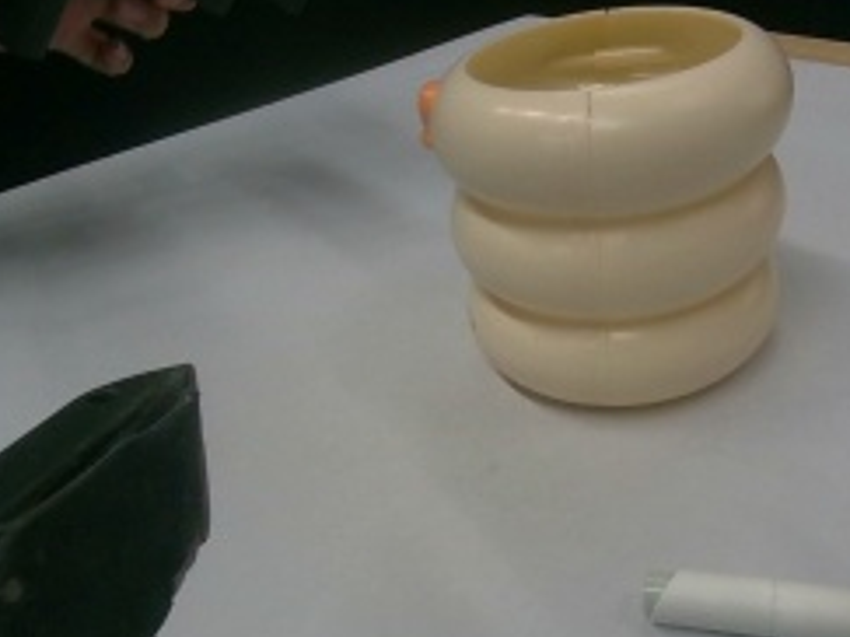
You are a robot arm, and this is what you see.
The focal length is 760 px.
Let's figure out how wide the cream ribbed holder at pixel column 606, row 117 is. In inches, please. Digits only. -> 3.7
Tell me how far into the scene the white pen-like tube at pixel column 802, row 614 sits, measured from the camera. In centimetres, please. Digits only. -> 16.3
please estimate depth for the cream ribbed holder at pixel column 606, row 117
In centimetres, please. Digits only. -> 18.2
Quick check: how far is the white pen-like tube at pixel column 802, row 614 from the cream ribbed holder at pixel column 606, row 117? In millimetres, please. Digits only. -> 121
